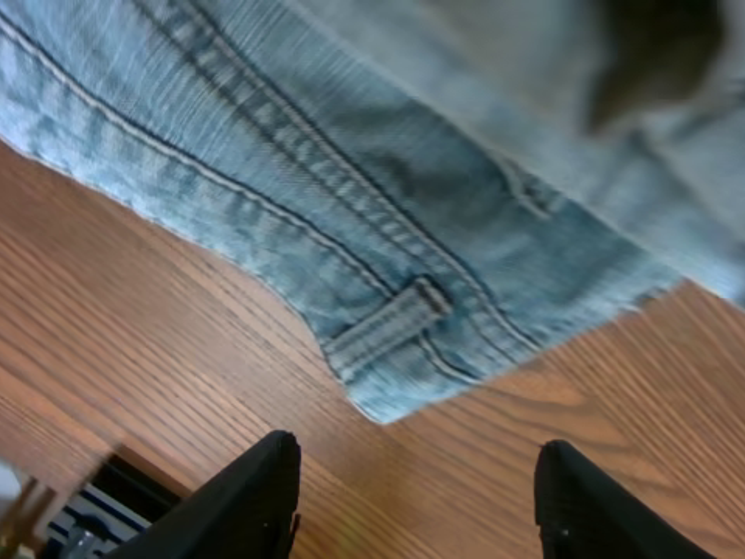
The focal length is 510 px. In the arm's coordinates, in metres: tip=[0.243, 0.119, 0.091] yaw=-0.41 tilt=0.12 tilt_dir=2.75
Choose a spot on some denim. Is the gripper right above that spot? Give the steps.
Denim: at (110, 72)
Spot straight below the gripper: (451, 251)
Error right in the picture ≈ -0.110 m
Error up in the picture ≈ 0.061 m
Picture right, in the arm's axes = (cos(yaw), sin(yaw)) = (cos(-0.41), sin(-0.41)) = (0.917, -0.399)
Picture up, in the arm's axes = (-sin(yaw), cos(yaw)) = (0.399, 0.917)
Move = error right × picture right + error up × picture up = -0.110 × (0.917, -0.399) + 0.061 × (0.399, 0.917) = (-0.077, 0.100) m
Target = tip + move = (0.243, 0.119) + (-0.077, 0.100) = (0.166, 0.219) m
Length of the move = √((-0.077)² + 0.100²) = 0.126 m
Lined up (within 0.02 m)? 0.126 ≥ 0.02, so no
